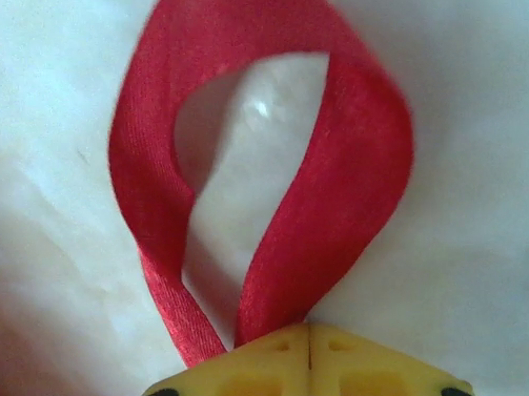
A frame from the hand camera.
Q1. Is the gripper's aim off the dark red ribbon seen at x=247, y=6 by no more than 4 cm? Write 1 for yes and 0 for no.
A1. 0

